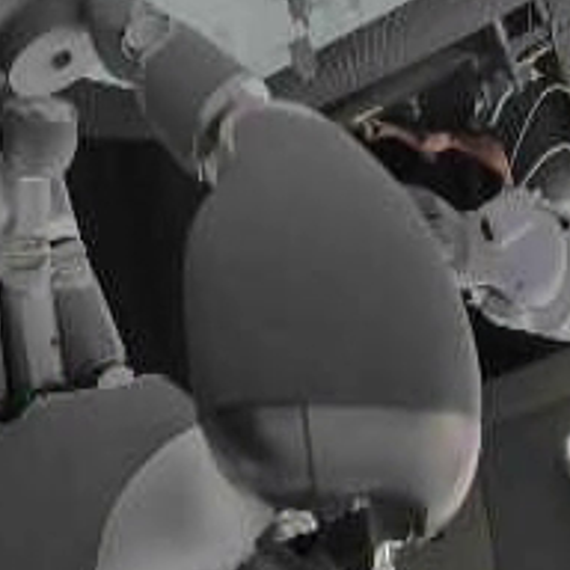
The distance from the camera to the point at <233, 19> is 21 cm.
The distance from the camera to the point at <354, 63> is 51 cm.
The distance from the camera to the point at <485, 10> is 53 cm.
The distance from the camera to the point at <437, 1> is 38 cm.
The distance from the camera to the point at <369, 48> is 46 cm.
The distance from the camera to the point at <366, 43> is 42 cm.
In the real scene, the point at <369, 48> and the point at <485, 10> are separated by 24 cm, point to point.
The point at <366, 43> and the point at <354, 63> sit about 9 cm from each other.
